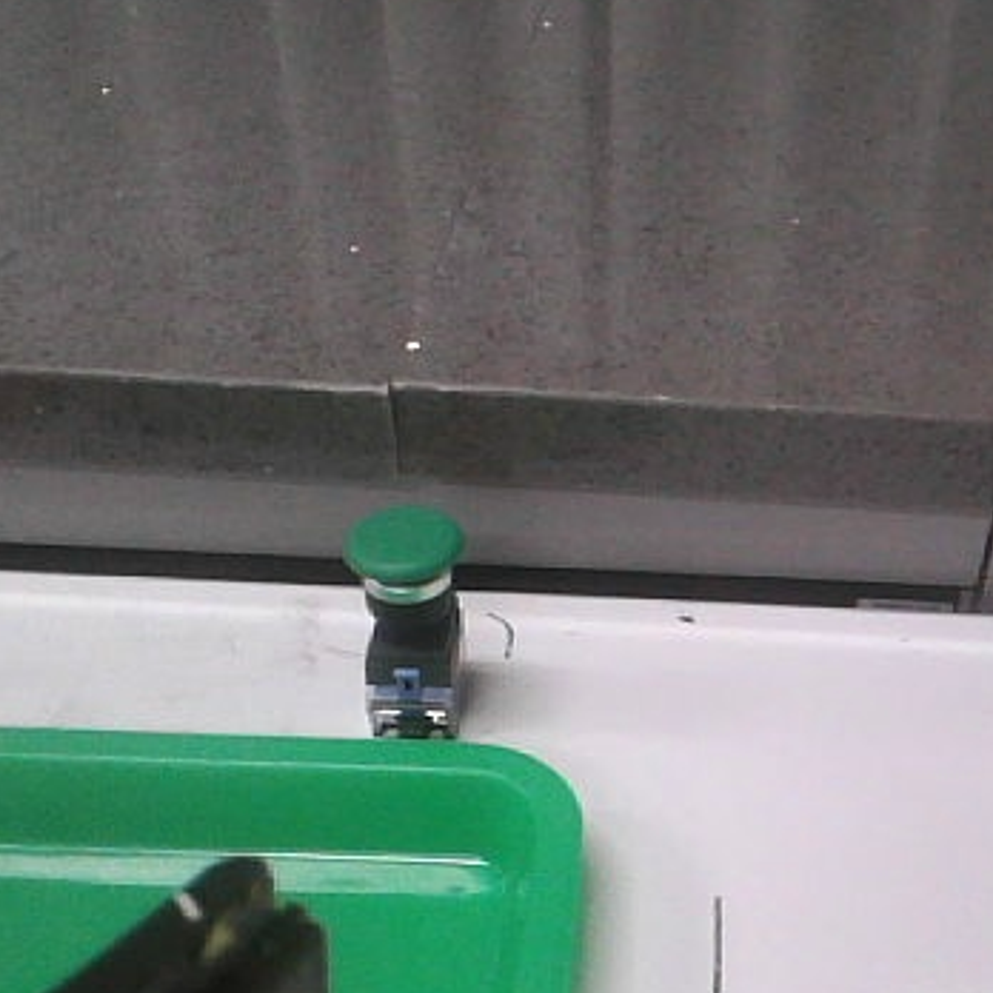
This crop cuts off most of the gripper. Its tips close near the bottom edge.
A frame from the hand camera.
> What is the depth value of the green button at (x=400, y=546)?
45.5 cm
> Tell me the sideways offset of the green button at (x=400, y=546) relative to the end effector.
10.2 cm left
